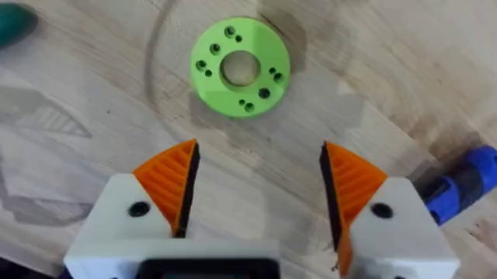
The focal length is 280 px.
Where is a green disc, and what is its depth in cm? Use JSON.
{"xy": [241, 34], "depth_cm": 23.7}
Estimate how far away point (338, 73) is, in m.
0.273
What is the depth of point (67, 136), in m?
0.297
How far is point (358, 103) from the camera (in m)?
0.287
